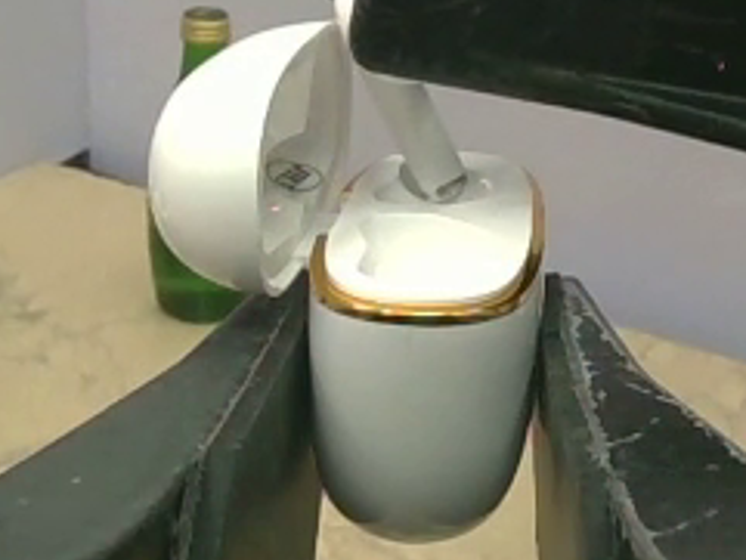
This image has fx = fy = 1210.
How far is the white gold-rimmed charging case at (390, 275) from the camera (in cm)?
11.9
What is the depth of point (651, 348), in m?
0.75
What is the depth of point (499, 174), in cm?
12.8
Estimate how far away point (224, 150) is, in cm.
10.7
